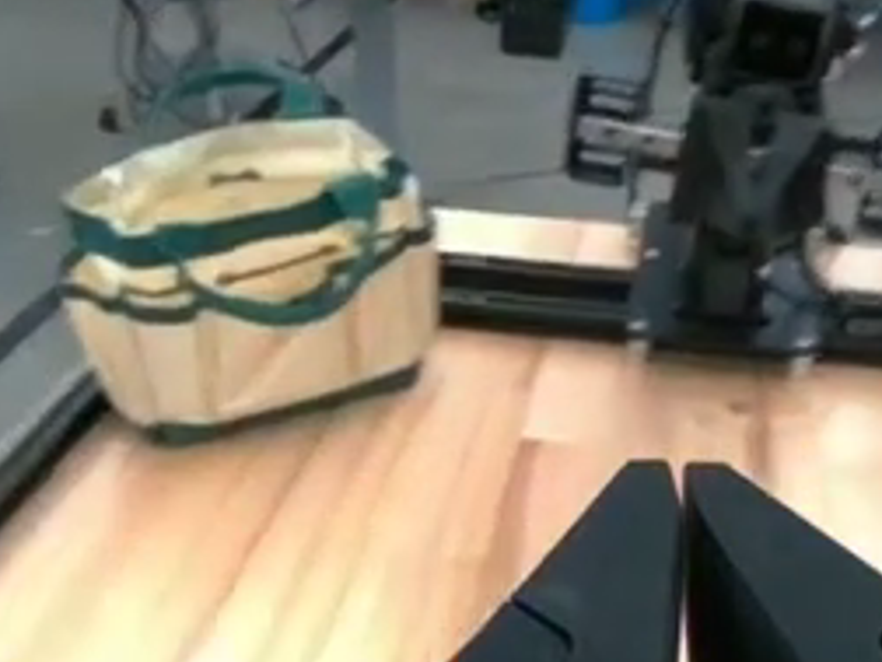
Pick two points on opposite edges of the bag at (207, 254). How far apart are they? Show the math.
True span: about 19.4 cm
Endpoints: (64, 293), (416, 200)
Span in the image = sqrt((416 - 64)^2 + (293 - 200)^2) = 364 px
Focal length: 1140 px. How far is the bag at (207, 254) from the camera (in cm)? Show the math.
Distance from the camera = focal length * true span / span in the image = 1140 * 19.4 / 364 = 60.8 cm
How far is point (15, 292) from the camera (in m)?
2.514
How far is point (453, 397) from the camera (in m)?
0.707
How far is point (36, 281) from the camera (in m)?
2.550
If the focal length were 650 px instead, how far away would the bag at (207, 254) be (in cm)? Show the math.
Distance from the camera = focal length * true span / span in the image = 650 * 19.4 / 364 = 34.6 cm
